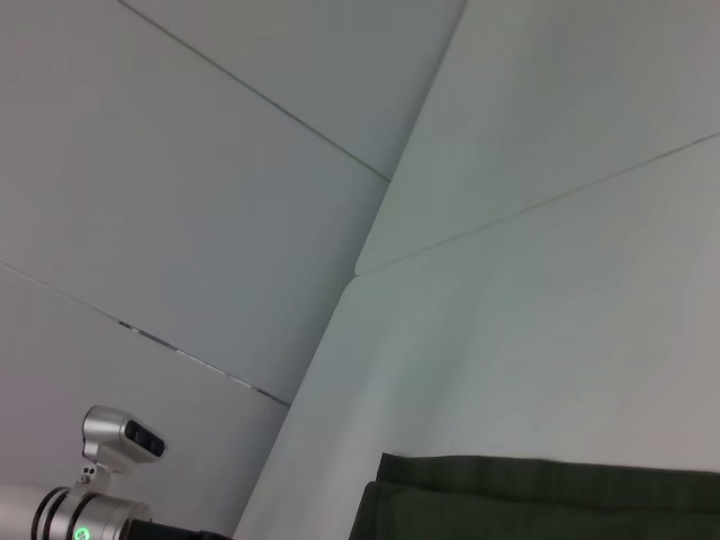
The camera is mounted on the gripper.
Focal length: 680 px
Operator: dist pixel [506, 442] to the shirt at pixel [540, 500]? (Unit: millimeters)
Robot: Around 68 mm, point to point.
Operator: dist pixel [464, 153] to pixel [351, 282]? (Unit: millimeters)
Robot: Around 259 mm, point to point.
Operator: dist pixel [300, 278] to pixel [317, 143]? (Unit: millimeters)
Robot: Around 217 mm, point to point.
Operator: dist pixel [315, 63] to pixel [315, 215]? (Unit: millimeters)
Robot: Around 244 mm, point to point.
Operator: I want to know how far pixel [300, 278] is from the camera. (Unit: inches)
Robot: 41.4 in or so.
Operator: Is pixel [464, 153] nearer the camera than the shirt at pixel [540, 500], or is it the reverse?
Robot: Should be the shirt at pixel [540, 500].
